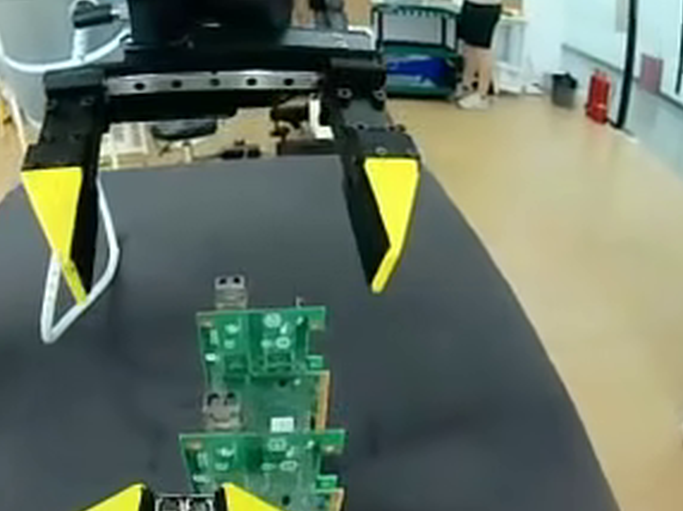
[request] Ranking the spot at pixel (514, 108) and the spot at pixel (536, 354) by distance from the camera, which comes out farther?
[reply] spot at pixel (514, 108)
[request] What is the depth value of the spot at pixel (469, 347), in inches? Digits only.
[reply] 17.7
[request] Compared with the spot at pixel (3, 146), is the spot at pixel (376, 84) closer to the camera?
[reply] Yes.
